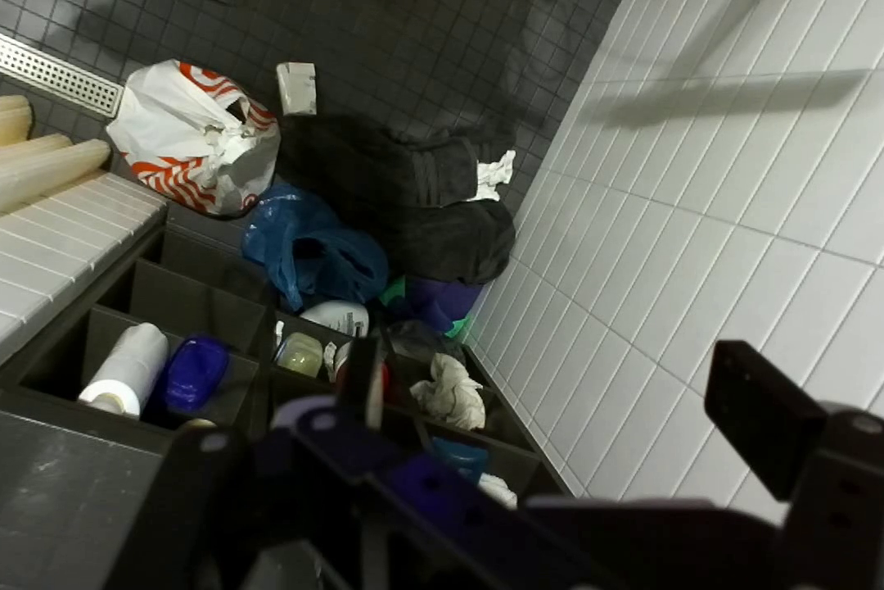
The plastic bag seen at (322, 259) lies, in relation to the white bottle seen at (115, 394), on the right side of it in the image.
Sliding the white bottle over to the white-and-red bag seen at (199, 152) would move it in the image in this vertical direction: up.
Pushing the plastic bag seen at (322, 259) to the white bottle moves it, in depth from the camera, closer
